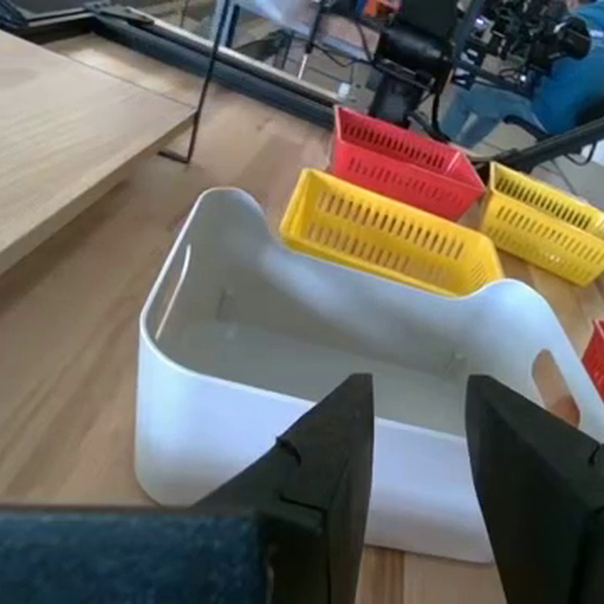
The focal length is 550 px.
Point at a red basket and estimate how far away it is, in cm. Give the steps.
Location: (388, 160)
Endpoints: (335, 139), (481, 195)
Span in the image = sqrt((481 - 335)^2 + (195 - 139)^2) = 156 px
Actual span: about 14.6 cm
Depth = focal length * actual span / span in the image = 550 * 14.6 / 156 = 51.5 cm
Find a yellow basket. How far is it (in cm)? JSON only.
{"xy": [541, 225], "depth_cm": 54.2}
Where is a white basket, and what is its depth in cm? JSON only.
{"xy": [269, 321], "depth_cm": 33.0}
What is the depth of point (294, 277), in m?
0.317
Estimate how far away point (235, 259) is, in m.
0.310
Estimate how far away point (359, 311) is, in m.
0.333
